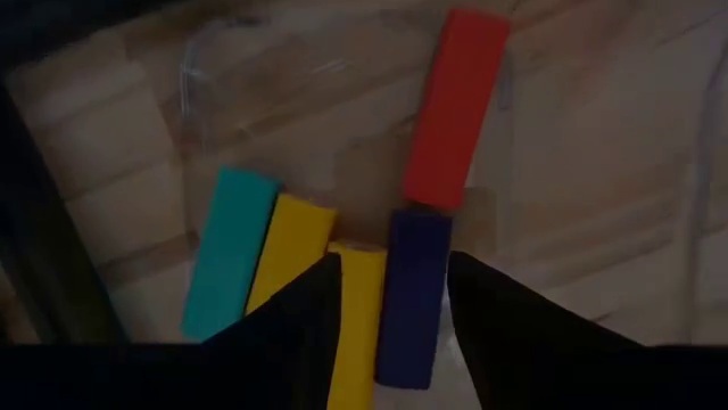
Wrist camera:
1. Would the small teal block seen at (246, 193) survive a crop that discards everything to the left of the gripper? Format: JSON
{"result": "no"}
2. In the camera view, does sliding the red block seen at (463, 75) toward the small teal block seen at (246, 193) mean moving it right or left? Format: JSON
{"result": "left"}
